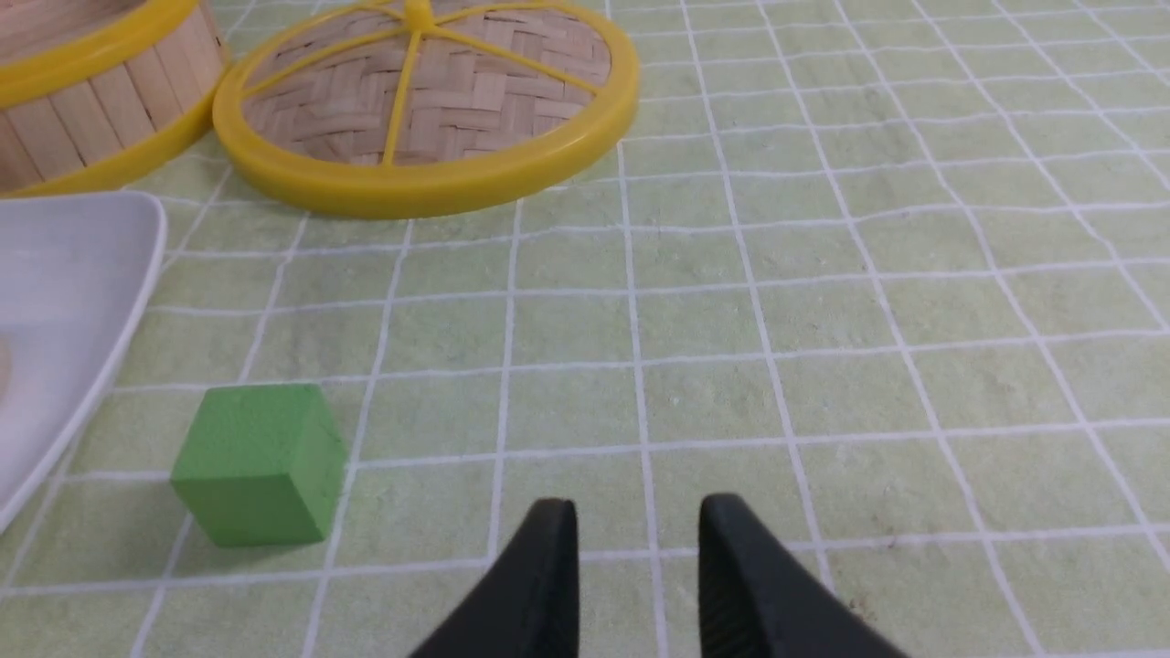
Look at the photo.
camera to the plate at pixel column 83, row 243 distance pls
[millimetres] Answer in JSON.
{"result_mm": 353}

How about the green cube at pixel column 258, row 472, does it exceed 20 mm across? Answer in JSON.
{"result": true}

Estimate the camera's range to the green cube at pixel column 258, row 472. [millimetres] Answer in JSON.
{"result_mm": 231}

